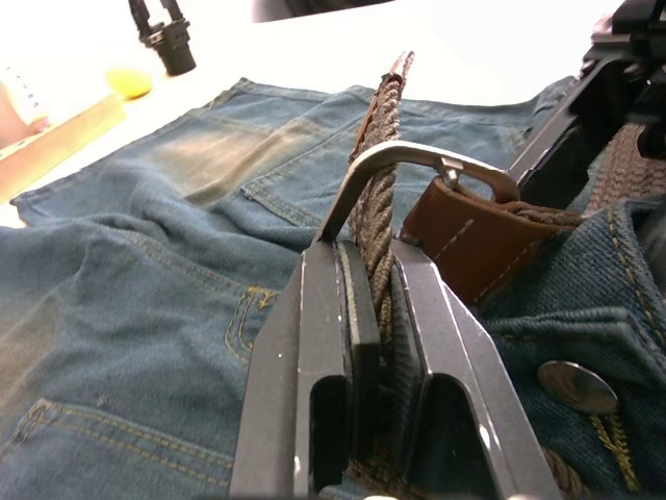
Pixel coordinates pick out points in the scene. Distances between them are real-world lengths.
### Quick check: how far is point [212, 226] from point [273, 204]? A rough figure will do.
approximately 0.04 meters

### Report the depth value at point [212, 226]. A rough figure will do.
approximately 0.27 meters

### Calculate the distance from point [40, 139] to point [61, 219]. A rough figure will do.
approximately 0.19 meters

